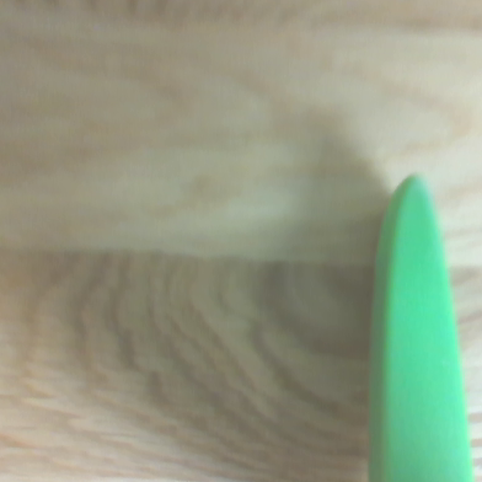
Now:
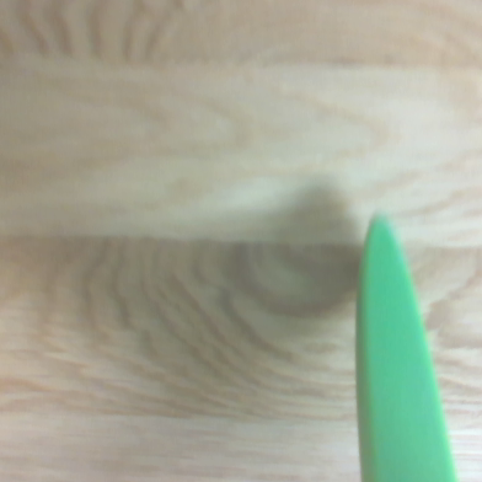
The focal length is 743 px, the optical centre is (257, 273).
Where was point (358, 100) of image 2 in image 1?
[434, 78]
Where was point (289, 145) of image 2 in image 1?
[342, 136]
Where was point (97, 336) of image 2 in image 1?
[92, 378]
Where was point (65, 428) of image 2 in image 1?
out of view
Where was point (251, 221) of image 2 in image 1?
[291, 235]
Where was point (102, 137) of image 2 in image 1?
[99, 120]
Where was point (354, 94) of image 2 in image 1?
[429, 70]
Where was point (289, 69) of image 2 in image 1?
[345, 35]
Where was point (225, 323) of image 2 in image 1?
[255, 364]
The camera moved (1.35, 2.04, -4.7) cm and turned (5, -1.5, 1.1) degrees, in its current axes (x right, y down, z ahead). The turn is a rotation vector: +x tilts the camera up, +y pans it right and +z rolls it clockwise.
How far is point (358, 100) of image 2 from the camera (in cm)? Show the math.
In image 1: (434, 78)
Lens distortion: small
Without the rotation = (434, 78) rotated by (-5, 1.5, -1.1) degrees = (448, 141)
Disparity in x = 448 − 358 = 90 px
Pixels from centre = 448 − 257 = 191 px
Depth = (focal length × move right − pixels from centre × move ahead) / disparity = (743 × 1.35 − 191 × (-4.7)) / 90 = (1003.05 − (-897.7)) / 90 = 1900.75 / 90 = 21.1 cm
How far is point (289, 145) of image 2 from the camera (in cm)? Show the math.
In image 1: (342, 136)
Lens distortion: small
Without the rotation = (342, 136) rotated by (-5, 1.5, -1.1) degrees = (359, 200)
Disparity in x = 359 − 289 = 70 px
Pixels from centre = 359 − 257 = 102 px
Depth = (focal length × move right − pixels from centre × move ahead) / disparity = (743 × 1.35 − 102 × (-4.7)) / 70 = (1003.05 − (-479.4)) / 70 = 1482.45 / 70 = 21.2 cm
